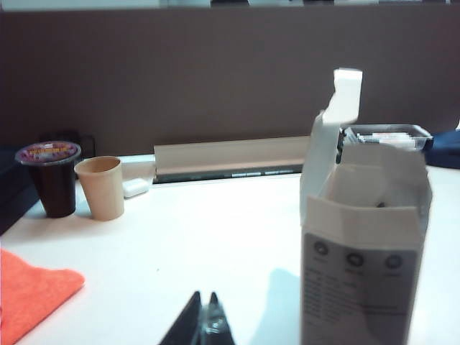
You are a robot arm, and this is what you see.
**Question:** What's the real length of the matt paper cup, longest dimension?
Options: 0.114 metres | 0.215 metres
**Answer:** 0.114 metres

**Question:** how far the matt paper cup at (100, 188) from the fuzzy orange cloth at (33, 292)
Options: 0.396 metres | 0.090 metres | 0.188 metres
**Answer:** 0.188 metres

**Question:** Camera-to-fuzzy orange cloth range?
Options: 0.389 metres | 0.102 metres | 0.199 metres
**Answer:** 0.389 metres

